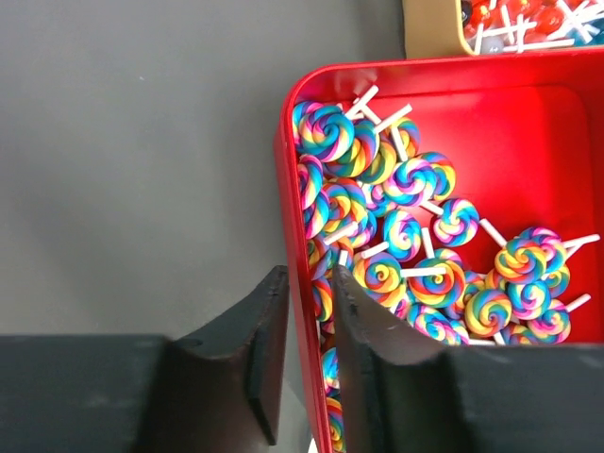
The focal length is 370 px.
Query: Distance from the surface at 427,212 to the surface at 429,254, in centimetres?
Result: I get 2 centimetres.
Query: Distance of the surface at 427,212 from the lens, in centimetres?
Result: It's 20 centimetres away.
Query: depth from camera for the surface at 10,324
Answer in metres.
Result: Close to 0.18 metres.
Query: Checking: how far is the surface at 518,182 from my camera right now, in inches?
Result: About 8 inches.
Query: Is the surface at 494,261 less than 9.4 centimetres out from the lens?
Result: No.
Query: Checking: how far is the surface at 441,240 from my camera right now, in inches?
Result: That's 8 inches.
